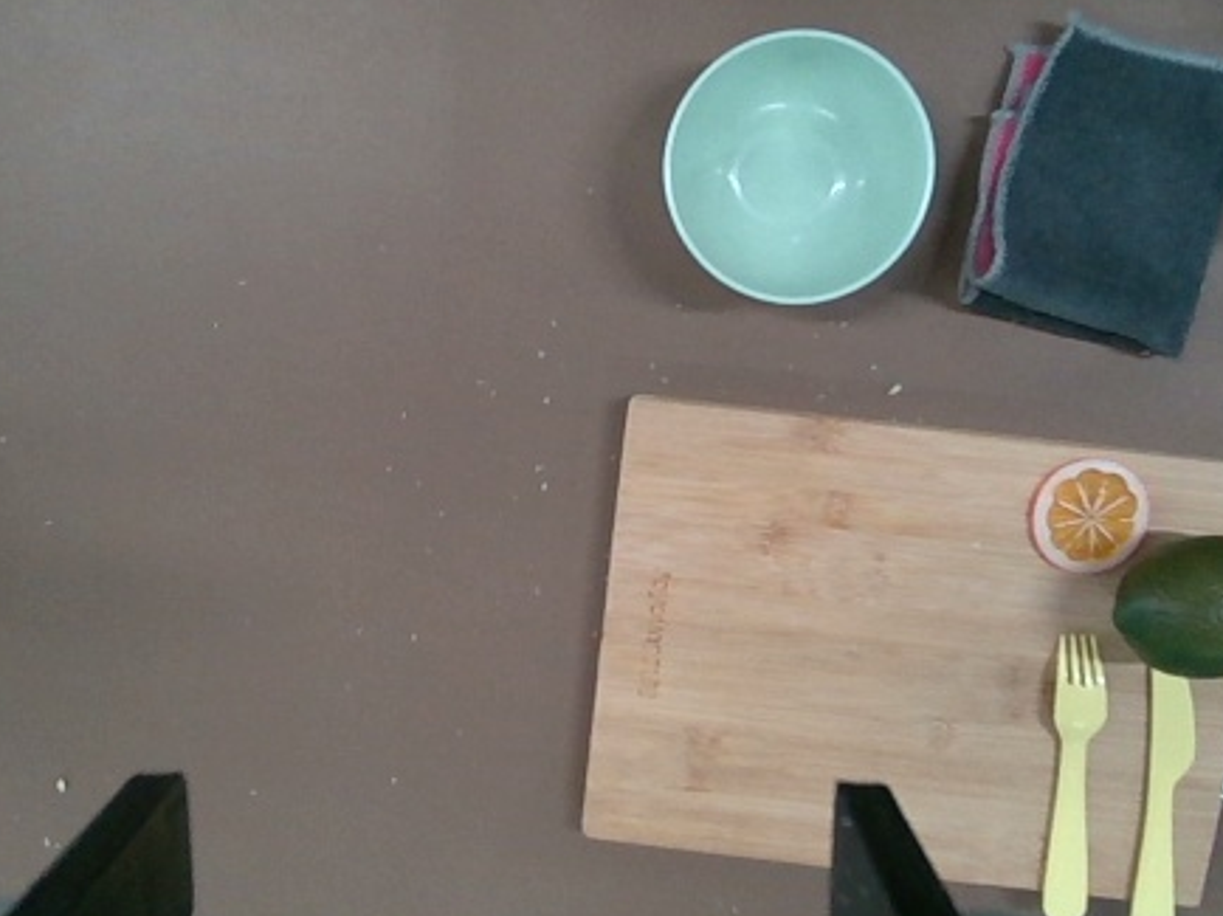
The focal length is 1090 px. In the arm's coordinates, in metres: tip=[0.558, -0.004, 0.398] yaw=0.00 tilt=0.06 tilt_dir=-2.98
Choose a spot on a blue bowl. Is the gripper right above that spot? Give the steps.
Blue bowl: at (801, 150)
Spot straight below the gripper: (610, 429)
Offset right in the image ~ 0.094 m
Offset up in the image ~ 0.136 m
Image right, in the arm's axes = (cos(yaw), sin(yaw)) = (cos(0.00), sin(0.00)) = (1.000, 0.000)
Image up, in the arm's axes = (-sin(yaw), cos(yaw)) = (0.000, 1.000)
Move = offset right * image right + offset up * image up = 0.094 * (1.000, 0.000) + 0.136 * (0.000, 1.000) = (0.094, 0.136) m
Goal = tip + move = (0.558, -0.004) + (0.094, 0.136) = (0.652, 0.132) m
Length of the move = sqrt(0.094**2 + 0.136**2) = 0.165 m
Lined up (within 0.02 m)? 0.165 >= 0.02, so no
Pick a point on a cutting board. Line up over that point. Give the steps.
Cutting board: at (841, 610)
Spot straight below the gripper: (610, 429)
Offset right in the image ~ 0.117 m
Offset up in the image ~ -0.092 m
Image right, in the arm's axes = (cos(yaw), sin(yaw)) = (cos(0.00), sin(0.00)) = (1.000, 0.000)
Image up, in the arm's axes = (-sin(yaw), cos(yaw)) = (0.000, 1.000)
Move = offset right * image right + offset up * image up = 0.117 * (1.000, 0.000) + (-0.092) * (0.000, 1.000) = (0.117, -0.092) m
Goal = tip + move = (0.558, -0.004) + (0.117, -0.092) = (0.675, -0.096) m
Length of the move = sqrt(0.117**2 + (-0.092)**2) = 0.149 m
Lined up to begin with (within 0.02 m)? 0.149 >= 0.02, so no
